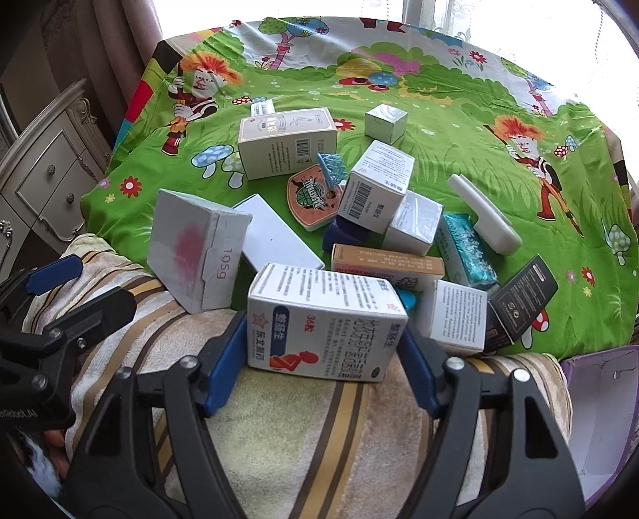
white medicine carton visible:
Yes.
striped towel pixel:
x=319, y=438
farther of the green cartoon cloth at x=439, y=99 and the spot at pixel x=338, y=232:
The green cartoon cloth at x=439, y=99.
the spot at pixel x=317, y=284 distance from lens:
112 millimeters.
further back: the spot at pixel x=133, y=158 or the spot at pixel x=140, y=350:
The spot at pixel x=133, y=158.
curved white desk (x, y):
Not in this picture.
